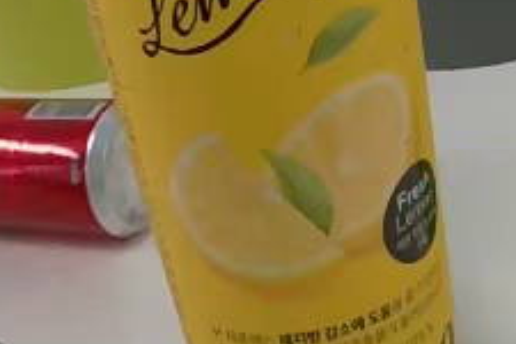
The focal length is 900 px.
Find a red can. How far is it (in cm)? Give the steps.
Location: (72, 163)
Opposite edges: (18, 99), (18, 228)
Size in the image = 228 - 99 = 129 px
True size ≈ 5.0 cm
Depth = focal length · true size / size in the image = 900 · 5.0 / 129 = 34.9 cm
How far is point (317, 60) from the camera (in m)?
0.154
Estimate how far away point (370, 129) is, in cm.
16.4
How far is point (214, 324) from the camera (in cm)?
18.4
